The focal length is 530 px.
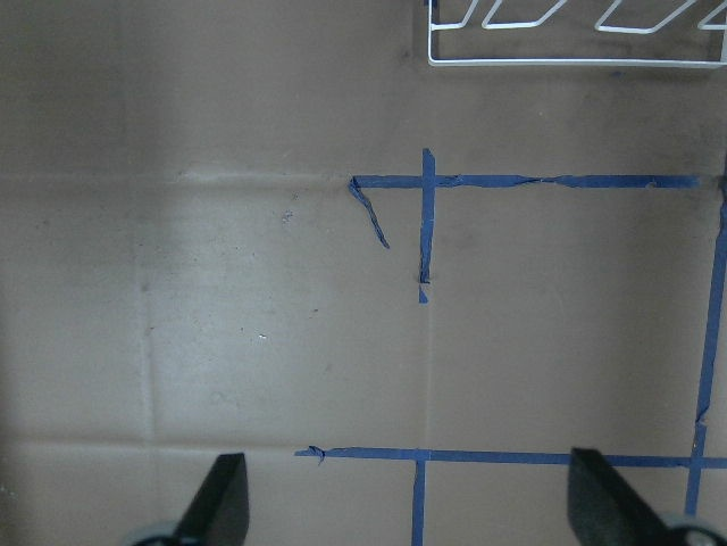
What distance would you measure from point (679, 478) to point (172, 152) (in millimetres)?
523

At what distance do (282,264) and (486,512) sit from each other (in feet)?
0.95

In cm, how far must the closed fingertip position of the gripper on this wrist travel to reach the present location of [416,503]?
35.9

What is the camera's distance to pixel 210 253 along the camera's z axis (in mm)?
456

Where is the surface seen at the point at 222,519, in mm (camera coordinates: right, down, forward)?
(-33, 56, 121)

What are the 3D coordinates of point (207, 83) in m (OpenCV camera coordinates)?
(-0.130, -0.155, 0.433)

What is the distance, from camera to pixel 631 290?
0.44m

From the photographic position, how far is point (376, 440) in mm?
475

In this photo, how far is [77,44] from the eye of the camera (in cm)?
43.4

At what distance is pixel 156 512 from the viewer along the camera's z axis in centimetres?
50.0

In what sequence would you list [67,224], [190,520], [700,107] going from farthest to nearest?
[67,224], [700,107], [190,520]

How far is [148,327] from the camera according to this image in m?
0.47

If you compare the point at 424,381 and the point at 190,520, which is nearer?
the point at 190,520

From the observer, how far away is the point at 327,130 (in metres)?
0.43

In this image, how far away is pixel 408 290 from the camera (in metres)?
0.45

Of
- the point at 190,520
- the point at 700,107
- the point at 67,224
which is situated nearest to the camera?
the point at 190,520

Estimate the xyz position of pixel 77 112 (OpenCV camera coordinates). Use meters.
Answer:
(-0.242, -0.135, 0.442)

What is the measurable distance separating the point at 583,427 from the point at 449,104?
0.30m

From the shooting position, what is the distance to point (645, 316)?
44.4cm

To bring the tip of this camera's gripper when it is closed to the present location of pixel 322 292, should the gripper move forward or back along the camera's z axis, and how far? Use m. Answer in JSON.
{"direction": "forward", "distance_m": 0.296}

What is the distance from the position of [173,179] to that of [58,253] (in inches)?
4.90

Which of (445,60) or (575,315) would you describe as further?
(575,315)

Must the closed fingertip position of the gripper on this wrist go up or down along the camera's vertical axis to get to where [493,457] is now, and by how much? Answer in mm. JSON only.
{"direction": "down", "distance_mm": 107}

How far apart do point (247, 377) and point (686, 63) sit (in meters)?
0.44

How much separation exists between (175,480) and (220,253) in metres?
0.22

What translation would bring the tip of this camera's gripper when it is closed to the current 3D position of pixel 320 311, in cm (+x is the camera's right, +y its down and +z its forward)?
(-5.1, -2.5, 29.9)

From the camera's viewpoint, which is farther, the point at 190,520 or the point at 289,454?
the point at 289,454
